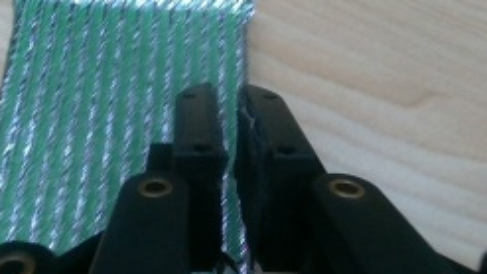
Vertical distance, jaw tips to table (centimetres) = 4
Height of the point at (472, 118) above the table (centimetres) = 0
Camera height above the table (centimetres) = 15
